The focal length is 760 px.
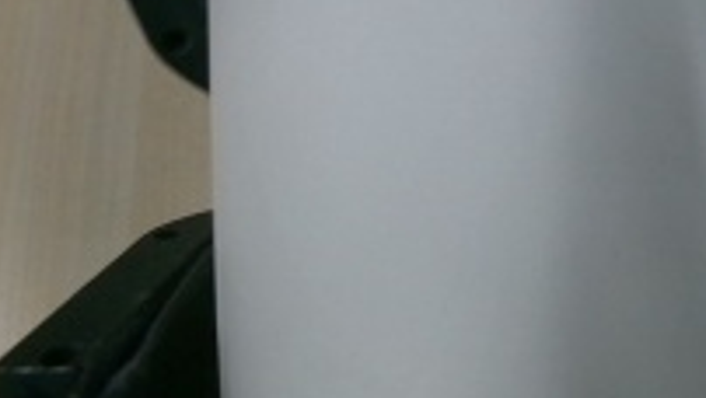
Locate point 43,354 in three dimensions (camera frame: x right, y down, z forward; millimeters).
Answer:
(-25, 13, 68)

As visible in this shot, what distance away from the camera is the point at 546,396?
54mm

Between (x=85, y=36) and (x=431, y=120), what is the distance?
6.34 inches

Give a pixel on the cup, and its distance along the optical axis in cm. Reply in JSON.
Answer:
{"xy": [519, 158], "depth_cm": 5.8}

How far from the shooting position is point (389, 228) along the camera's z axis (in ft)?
0.196

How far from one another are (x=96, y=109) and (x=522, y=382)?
163 mm

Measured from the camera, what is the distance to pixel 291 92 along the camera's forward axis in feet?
0.222

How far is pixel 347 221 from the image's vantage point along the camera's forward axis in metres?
0.062

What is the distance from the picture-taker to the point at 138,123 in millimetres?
191

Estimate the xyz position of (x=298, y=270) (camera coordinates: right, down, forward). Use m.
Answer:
(-0.004, 0.006, 0.064)

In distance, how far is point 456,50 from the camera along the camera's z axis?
0.200ft

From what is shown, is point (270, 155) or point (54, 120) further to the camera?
point (54, 120)

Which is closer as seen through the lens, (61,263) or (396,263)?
(396,263)

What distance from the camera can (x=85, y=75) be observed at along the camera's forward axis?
199 millimetres

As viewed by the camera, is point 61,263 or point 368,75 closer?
point 368,75

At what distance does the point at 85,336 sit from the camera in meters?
0.070
